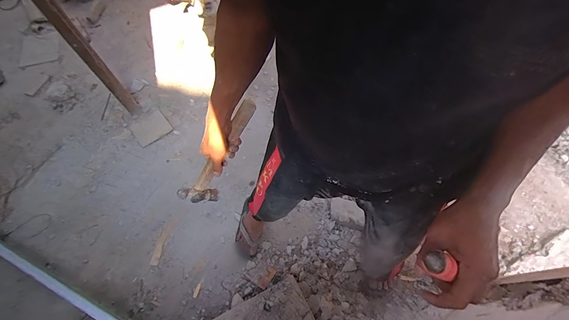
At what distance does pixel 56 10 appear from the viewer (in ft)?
2.802

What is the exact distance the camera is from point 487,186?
344 mm

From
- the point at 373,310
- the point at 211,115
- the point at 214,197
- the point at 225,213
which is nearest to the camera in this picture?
the point at 211,115

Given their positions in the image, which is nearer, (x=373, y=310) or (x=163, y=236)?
(x=373, y=310)

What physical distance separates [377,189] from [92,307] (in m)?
1.208

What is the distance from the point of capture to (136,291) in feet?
3.630

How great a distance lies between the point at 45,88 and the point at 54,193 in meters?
0.592

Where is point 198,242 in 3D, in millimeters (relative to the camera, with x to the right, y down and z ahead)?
(-369, 356, 1188)

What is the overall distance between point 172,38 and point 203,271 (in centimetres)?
127.3

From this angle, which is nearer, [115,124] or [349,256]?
[349,256]

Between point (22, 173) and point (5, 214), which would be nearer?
point (5, 214)

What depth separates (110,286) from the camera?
111.9 centimetres

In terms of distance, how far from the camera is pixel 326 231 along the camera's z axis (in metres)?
1.190

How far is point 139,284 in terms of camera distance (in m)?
1.119

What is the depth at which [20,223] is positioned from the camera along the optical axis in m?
1.214

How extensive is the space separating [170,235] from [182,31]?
3.729 ft

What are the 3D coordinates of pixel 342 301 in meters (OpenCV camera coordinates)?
(0.211, 0.515, 1.019)

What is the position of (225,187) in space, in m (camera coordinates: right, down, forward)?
(-0.276, 0.130, 1.291)

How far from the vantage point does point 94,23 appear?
5.201 feet

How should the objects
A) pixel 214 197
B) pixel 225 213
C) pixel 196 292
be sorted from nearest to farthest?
pixel 214 197, pixel 196 292, pixel 225 213

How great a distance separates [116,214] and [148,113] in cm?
52.2

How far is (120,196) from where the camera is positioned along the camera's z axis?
1.282 m

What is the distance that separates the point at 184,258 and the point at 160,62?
41.19 inches
